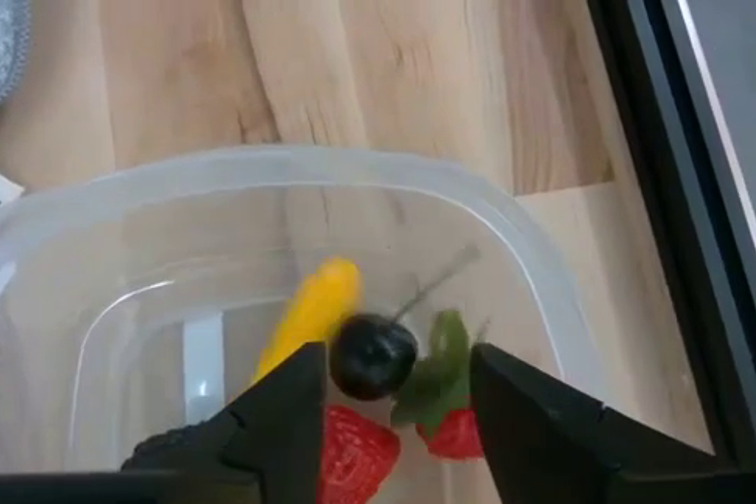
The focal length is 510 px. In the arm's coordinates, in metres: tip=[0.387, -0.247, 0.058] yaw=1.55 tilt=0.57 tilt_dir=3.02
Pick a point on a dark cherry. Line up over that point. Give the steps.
Dark cherry: pixel (374, 347)
Spot straight below the gripper: (393, 367)
Error right in the image ≈ -0.005 m
Error up in the image ≈ 0.005 m
Image right, in the arm's axes = (cos(yaw), sin(yaw)) = (cos(1.55), sin(1.55)) = (0.021, 1.000)
Image up, in the arm's axes = (-sin(yaw), cos(yaw)) = (-1.000, 0.021)
Move = error right × image right + error up × image up = -0.005 × (0.021, 1.000) + 0.005 × (-1.000, 0.021) = (-0.005, -0.005) m
Target = tip + move = (0.387, -0.247) + (-0.005, -0.005) = (0.382, -0.252) m
Distance to move = √((-0.005)² + (-0.005)²) = 0.007 m
Already lined up (within 0.02 m)? 0.007 < 0.02, so yes
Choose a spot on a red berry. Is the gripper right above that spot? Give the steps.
Red berry: pixel (453, 442)
Spot straight below the gripper: (393, 367)
Error right in the image ≈ 0.017 m
Error up in the image ≈ -0.021 m
Image right, in the arm's axes = (cos(yaw), sin(yaw)) = (cos(1.55), sin(1.55)) = (0.021, 1.000)
Image up, in the arm's axes = (-sin(yaw), cos(yaw)) = (-1.000, 0.021)
Move = error right × image right + error up × image up = 0.017 × (0.021, 1.000) + (-0.021) × (-1.000, 0.021) = (0.021, 0.017) m
Target = tip + move = (0.387, -0.247) + (0.021, 0.017) = (0.408, -0.230) m
Distance to move = √(0.021² + 0.017²) = 0.027 m
Lined up (within 0.02 m)? 0.027 ≥ 0.02, so no
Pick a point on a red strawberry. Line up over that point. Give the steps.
Red strawberry: pixel (360, 453)
Spot straight below the gripper: (393, 367)
Error right in the image ≈ -0.009 m
Error up in the image ≈ -0.023 m
Image right, in the arm's axes = (cos(yaw), sin(yaw)) = (cos(1.55), sin(1.55)) = (0.021, 1.000)
Image up, in the arm's axes = (-sin(yaw), cos(yaw)) = (-1.000, 0.021)
Move = error right × image right + error up × image up = -0.009 × (0.021, 1.000) + (-0.023) × (-1.000, 0.021) = (0.023, -0.009) m
Target = tip + move = (0.387, -0.247) + (0.023, -0.009) = (0.410, -0.256) m
Distance to move = √(0.023² + (-0.009)²) = 0.025 m
Already lined up (within 0.02 m)? 0.025 ≥ 0.02, so no
